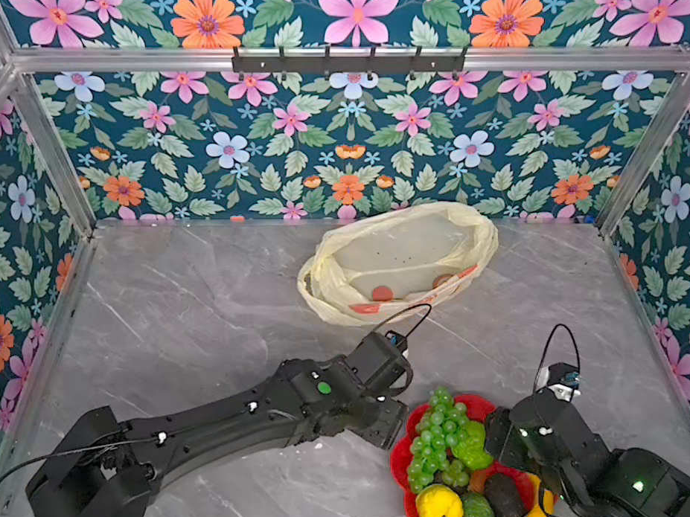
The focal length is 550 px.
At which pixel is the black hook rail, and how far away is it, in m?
(326, 63), 0.942 m
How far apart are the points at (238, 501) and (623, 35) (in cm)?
100.9
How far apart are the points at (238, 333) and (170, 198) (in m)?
0.369
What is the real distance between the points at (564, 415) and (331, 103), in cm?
70.2
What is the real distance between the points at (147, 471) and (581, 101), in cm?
100.0
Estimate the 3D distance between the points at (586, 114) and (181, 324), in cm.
88.7
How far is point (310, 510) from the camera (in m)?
0.845
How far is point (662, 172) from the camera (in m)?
1.083
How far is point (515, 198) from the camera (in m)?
1.229
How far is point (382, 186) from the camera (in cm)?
119.6
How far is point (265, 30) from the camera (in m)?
0.923
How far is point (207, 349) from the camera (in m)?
1.027
